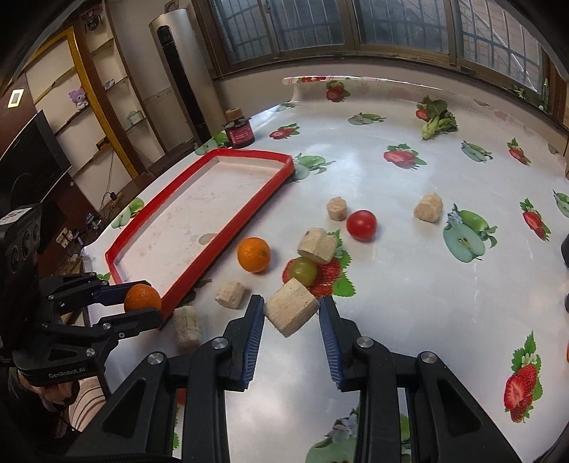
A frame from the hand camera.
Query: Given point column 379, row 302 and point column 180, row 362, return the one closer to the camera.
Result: Point column 180, row 362.
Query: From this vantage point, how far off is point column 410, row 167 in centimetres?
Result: Approx. 29.1 cm.
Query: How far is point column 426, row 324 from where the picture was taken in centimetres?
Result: Approx. 15.8 cm.
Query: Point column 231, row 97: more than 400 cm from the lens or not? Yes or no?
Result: No.
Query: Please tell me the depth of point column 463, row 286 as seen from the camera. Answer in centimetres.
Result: Approx. 16.7 cm.
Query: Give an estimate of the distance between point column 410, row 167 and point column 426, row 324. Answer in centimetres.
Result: Approx. 24.3 cm.
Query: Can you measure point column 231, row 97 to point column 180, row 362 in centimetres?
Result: Approx. 227.6 cm.
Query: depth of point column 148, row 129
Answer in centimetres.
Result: Approx. 156.5 cm.
